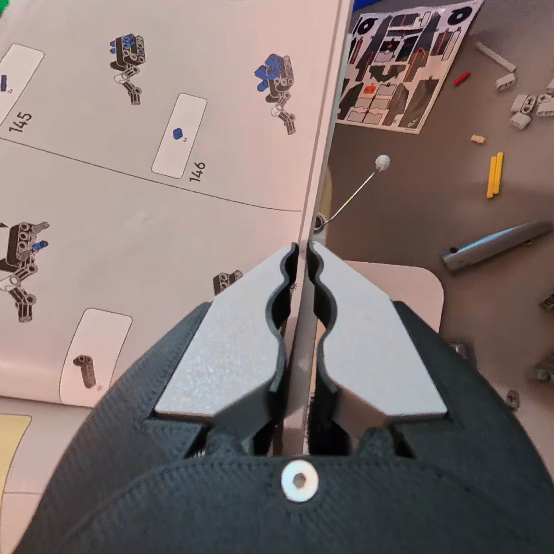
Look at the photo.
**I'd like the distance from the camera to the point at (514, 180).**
24.9cm

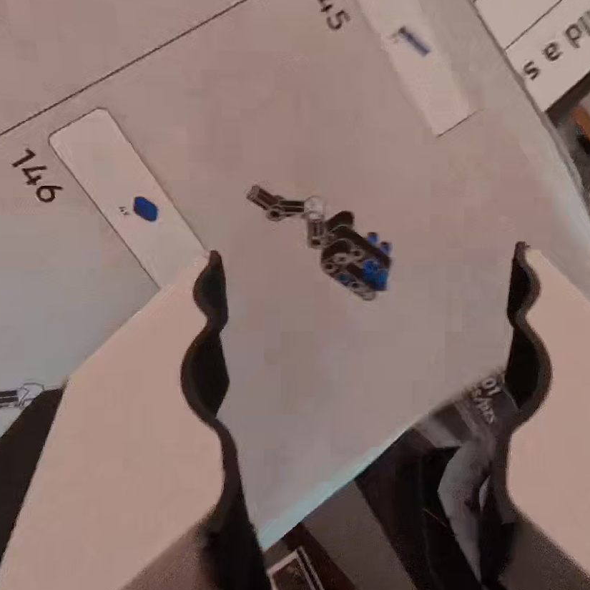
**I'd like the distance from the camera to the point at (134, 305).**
17.3cm

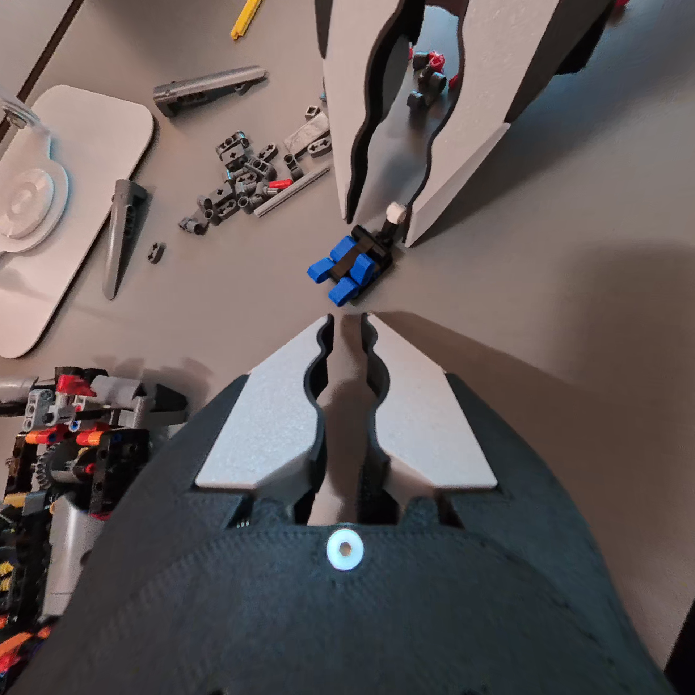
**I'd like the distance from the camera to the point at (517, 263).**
14.4cm

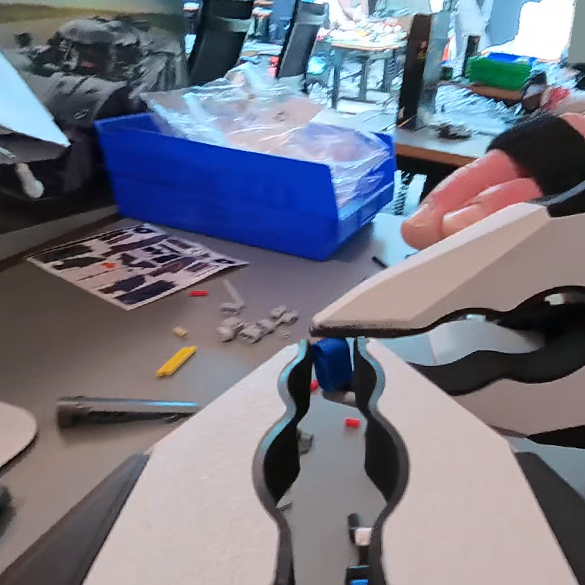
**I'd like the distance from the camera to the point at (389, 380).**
11.1cm

